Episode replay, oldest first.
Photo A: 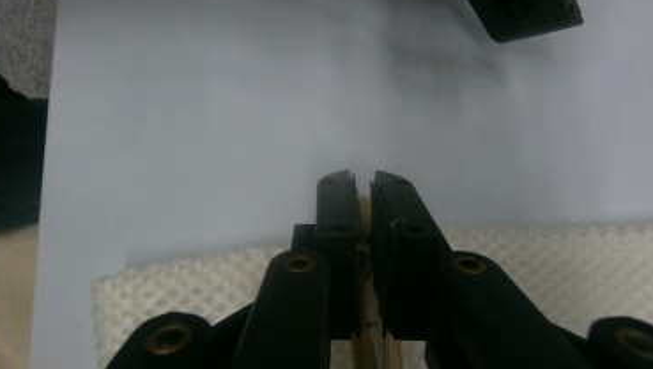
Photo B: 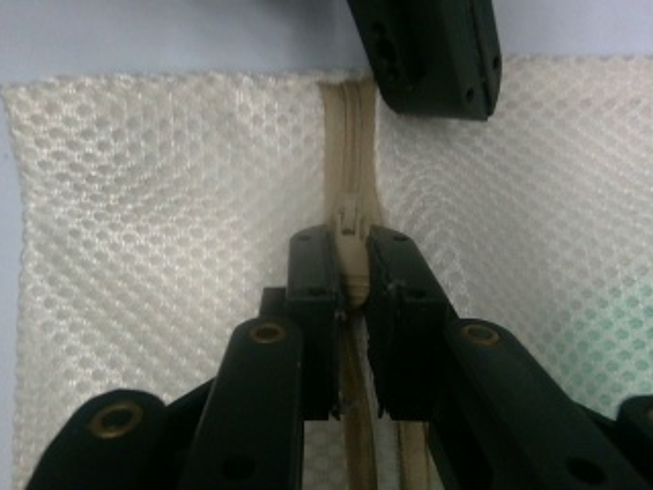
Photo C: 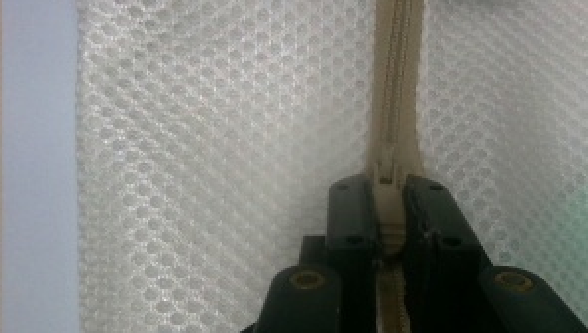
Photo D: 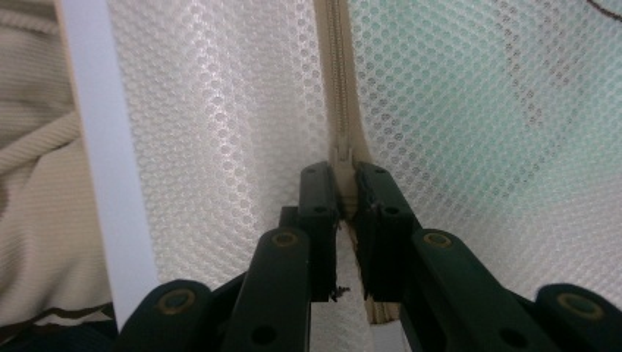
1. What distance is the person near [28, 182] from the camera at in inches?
7.0 inches
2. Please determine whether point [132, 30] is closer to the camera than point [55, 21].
yes
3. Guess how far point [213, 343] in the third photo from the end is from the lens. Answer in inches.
4.3 inches
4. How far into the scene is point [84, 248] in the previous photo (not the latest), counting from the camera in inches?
4.6 inches
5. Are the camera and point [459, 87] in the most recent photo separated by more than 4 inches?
yes
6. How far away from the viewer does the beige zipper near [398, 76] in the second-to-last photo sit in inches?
4.2 inches
